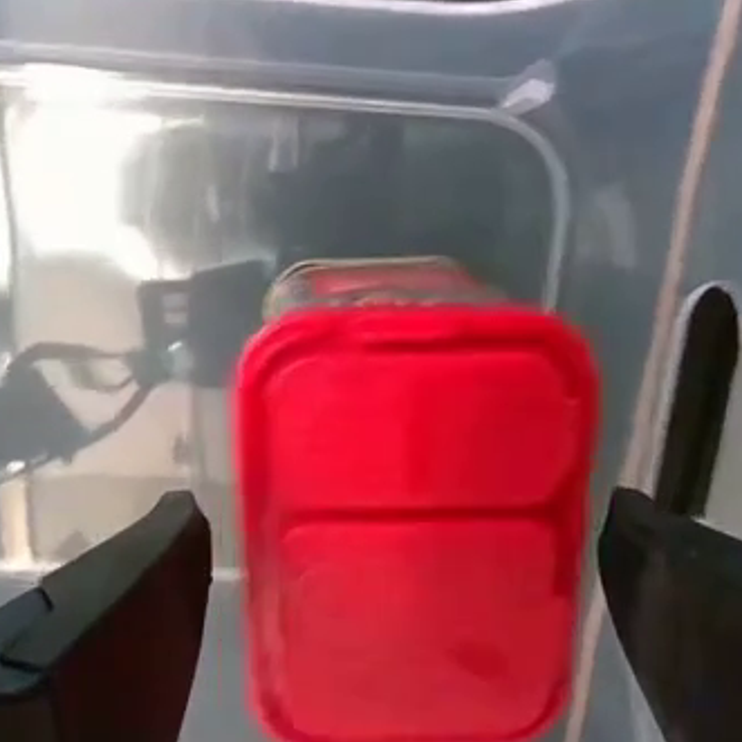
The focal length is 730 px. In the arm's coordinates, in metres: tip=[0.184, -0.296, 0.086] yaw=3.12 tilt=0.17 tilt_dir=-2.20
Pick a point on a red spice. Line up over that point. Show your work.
Red spice: pixel (415, 521)
Spot straight below the gripper: (402, 536)
Gap right in the image: about 0.001 m
Gap up in the image: about 0.005 m
Image right, in the arm's axes = (cos(yaw), sin(yaw)) = (cos(3.12), sin(3.12)) = (-1.000, 0.022)
Image up, in the arm's axes = (-sin(yaw), cos(yaw)) = (-0.022, -1.000)
Move = gap right * image right + gap up * image up = 0.001 * (-1.000, 0.022) + 0.005 * (-0.022, -1.000) = (-0.001, -0.005) m
Target = tip + move = (0.184, -0.296) + (-0.001, -0.005) = (0.183, -0.301) m
Distance to move = sqrt((-0.001)^2 + (-0.005)^2) = 0.005 m
Lined up already (within 0.02 m)? 0.005 < 0.02, so yes
